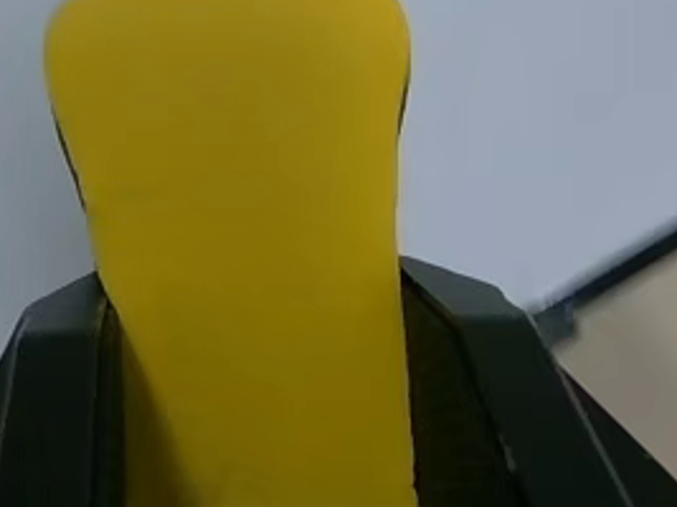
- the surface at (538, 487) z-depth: 69 mm
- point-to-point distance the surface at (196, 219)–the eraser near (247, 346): 12 mm
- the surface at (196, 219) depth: 91 mm
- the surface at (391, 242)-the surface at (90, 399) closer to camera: the surface at (90, 399)
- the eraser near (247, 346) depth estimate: 89 mm
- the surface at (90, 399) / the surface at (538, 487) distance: 31 mm
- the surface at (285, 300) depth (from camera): 90 mm
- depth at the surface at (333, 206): 93 mm
